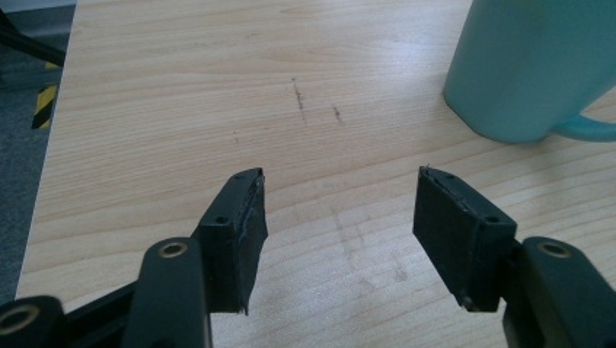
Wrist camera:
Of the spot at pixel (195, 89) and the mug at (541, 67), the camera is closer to the mug at (541, 67).
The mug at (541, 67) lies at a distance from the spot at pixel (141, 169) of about 210 mm.
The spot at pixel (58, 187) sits 168 mm from the camera.
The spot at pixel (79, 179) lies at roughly 171 mm from the camera.
